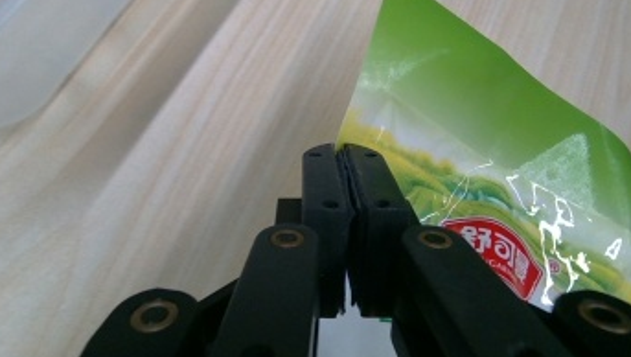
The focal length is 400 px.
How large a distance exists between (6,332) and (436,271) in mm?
126

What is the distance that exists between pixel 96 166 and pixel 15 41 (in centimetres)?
4.6

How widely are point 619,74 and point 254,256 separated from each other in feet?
0.687

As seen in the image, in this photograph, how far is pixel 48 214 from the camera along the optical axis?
0.125m

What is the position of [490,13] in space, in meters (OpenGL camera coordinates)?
(0.081, 0.076, -0.184)

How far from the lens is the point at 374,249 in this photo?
0.084 m

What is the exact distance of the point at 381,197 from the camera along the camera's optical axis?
87 millimetres

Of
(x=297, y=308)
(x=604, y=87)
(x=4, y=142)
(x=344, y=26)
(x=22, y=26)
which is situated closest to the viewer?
(x=297, y=308)

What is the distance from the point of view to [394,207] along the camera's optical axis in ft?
0.274

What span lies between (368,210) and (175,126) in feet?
0.288

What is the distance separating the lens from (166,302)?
62 millimetres

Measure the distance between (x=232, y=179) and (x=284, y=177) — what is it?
0.018 m

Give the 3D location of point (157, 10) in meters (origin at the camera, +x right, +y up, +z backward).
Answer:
(-0.060, 0.064, -0.149)

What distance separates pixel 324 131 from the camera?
0.153 metres

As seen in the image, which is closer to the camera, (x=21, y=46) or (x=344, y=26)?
(x=21, y=46)

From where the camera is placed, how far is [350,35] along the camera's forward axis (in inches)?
6.49

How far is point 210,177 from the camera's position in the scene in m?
0.139

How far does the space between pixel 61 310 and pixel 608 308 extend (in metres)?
0.138

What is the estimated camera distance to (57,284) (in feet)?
0.399

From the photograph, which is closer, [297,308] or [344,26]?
[297,308]

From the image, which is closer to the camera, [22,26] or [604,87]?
[22,26]

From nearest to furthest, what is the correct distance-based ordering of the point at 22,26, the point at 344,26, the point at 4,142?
the point at 22,26, the point at 4,142, the point at 344,26

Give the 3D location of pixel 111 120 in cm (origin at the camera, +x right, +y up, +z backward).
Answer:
(-7.1, 2.0, -13.6)
